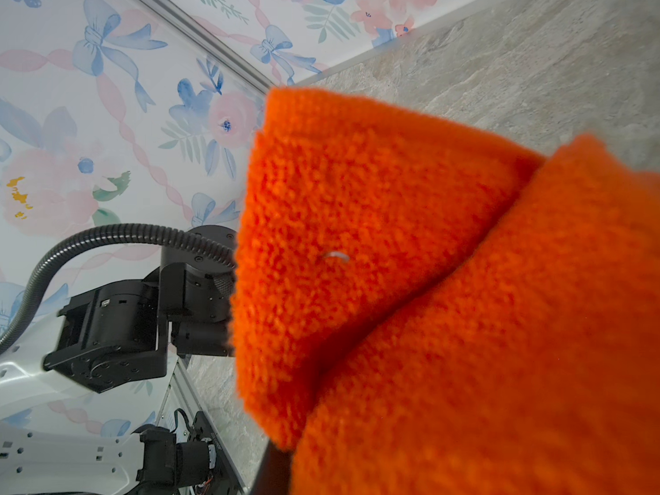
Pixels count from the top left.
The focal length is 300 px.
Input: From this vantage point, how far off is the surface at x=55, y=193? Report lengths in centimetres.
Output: approximately 57.6 centimetres
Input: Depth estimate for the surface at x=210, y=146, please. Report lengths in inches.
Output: approximately 30.1 inches
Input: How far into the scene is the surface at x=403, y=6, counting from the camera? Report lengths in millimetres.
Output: approximately 472 millimetres
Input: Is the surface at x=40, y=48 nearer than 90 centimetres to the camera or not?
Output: yes
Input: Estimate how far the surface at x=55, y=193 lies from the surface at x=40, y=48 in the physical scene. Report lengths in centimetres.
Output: approximately 25.7 centimetres
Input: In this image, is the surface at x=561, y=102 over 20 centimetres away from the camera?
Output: yes
